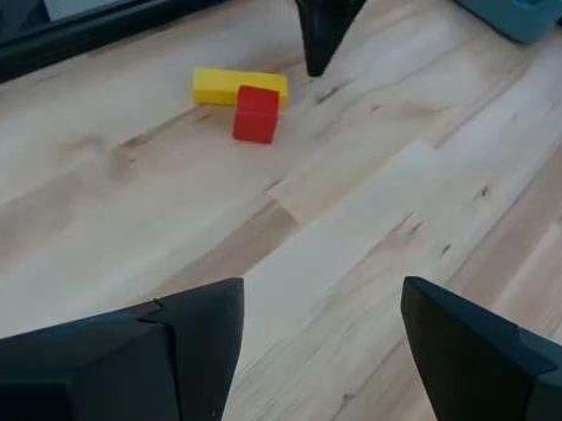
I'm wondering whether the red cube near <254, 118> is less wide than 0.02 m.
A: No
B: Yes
A
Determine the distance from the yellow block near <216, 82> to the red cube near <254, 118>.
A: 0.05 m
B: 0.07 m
A
